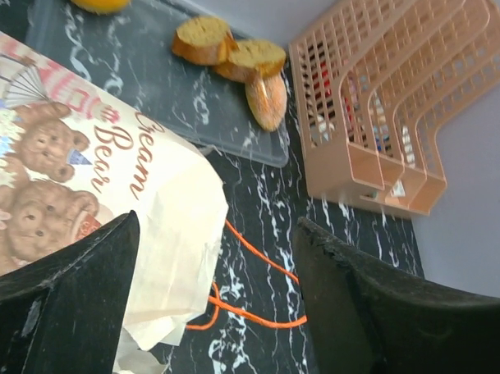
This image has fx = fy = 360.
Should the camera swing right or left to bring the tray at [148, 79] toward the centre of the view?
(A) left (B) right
A

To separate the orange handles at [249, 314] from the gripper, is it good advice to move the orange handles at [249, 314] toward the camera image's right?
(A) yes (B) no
A

